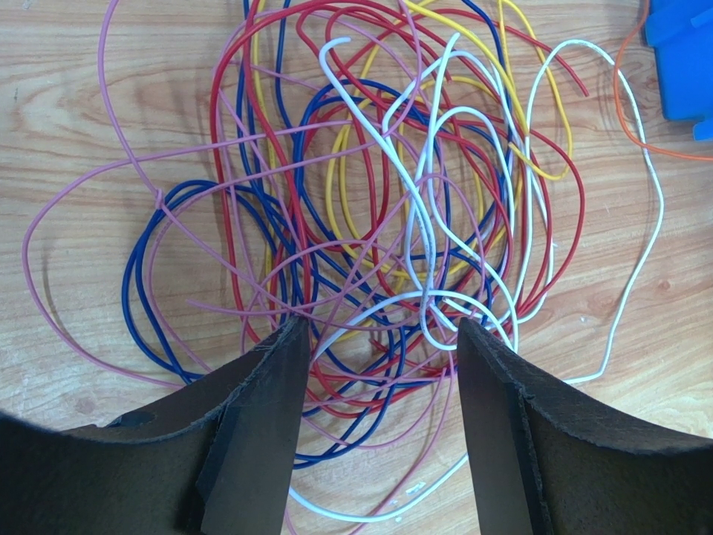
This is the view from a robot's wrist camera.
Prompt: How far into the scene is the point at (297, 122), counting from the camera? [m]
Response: 0.186

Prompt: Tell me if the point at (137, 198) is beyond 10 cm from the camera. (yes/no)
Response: yes

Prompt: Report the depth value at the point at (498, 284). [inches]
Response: 7.5

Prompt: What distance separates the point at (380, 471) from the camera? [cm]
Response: 19.1

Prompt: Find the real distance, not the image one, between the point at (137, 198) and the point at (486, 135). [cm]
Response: 14.4

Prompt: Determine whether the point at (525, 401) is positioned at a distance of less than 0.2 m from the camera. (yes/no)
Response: yes

